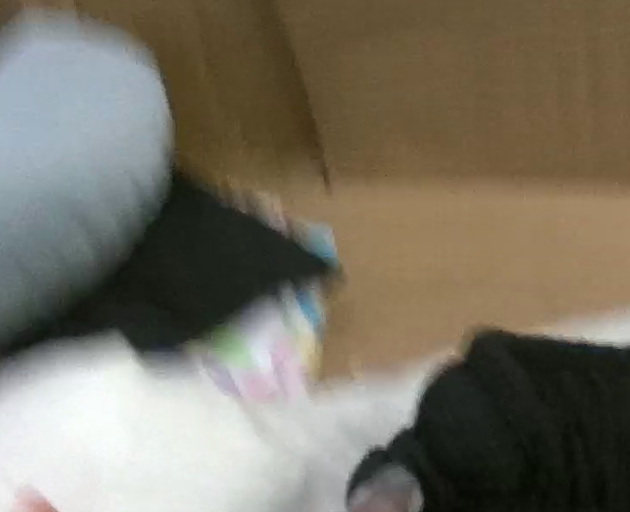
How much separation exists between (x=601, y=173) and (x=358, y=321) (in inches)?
6.73

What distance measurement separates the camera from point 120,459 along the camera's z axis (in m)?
0.169

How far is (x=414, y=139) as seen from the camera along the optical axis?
39.6cm

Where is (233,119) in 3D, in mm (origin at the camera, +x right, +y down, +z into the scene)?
(-52, -89, 405)

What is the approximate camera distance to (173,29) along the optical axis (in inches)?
14.25

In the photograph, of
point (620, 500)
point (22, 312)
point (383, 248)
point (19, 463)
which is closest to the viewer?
point (620, 500)

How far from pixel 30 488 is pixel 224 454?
0.060m

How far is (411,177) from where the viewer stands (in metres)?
0.372

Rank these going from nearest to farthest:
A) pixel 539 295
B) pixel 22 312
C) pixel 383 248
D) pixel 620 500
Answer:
pixel 620 500 → pixel 22 312 → pixel 539 295 → pixel 383 248

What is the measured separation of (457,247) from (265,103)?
162 millimetres

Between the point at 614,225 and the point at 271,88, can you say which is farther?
the point at 271,88

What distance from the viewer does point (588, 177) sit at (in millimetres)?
338

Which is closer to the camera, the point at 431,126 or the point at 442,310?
the point at 442,310

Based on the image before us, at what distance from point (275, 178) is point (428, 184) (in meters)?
0.101

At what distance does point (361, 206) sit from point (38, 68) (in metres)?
0.195

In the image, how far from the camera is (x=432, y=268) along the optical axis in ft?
1.009

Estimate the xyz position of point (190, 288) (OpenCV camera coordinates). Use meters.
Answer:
(-0.050, 0.012, 0.255)

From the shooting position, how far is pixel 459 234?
0.323 metres

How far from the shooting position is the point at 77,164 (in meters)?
0.208

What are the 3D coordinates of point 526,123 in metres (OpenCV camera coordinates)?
(0.124, -0.083, 0.365)

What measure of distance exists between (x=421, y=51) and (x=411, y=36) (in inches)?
0.42

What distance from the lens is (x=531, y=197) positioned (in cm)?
33.4

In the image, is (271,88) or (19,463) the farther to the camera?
(271,88)
